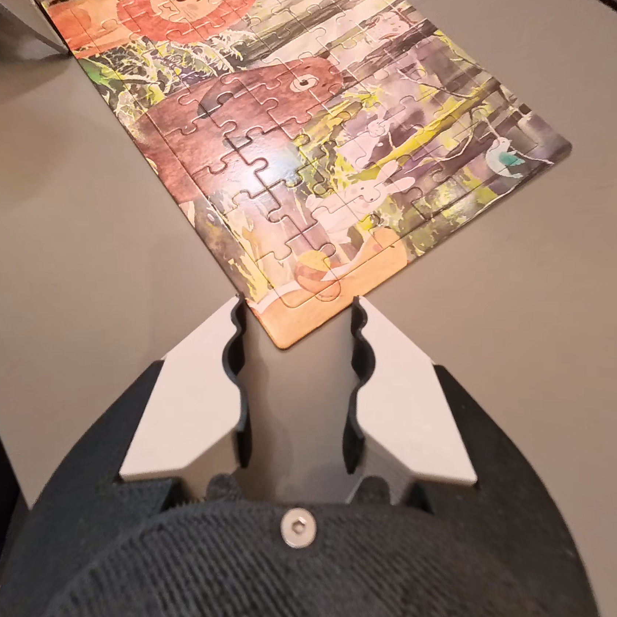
range to the point at (x=124, y=443) ... 2.5 inches
range to the point at (x=594, y=571) ... 4.8 inches
range to the point at (x=265, y=127) ... 7.4 inches
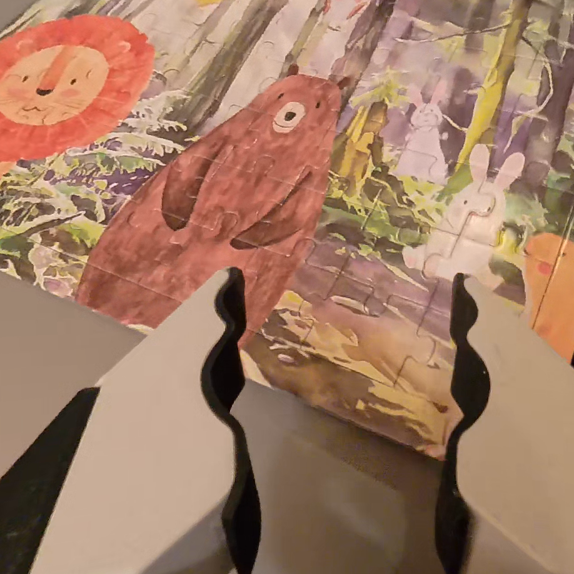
range to the point at (x=92, y=292) ... 8.0 inches
range to the point at (x=260, y=286) ... 7.7 inches
range to the point at (x=184, y=336) ... 4.3 inches
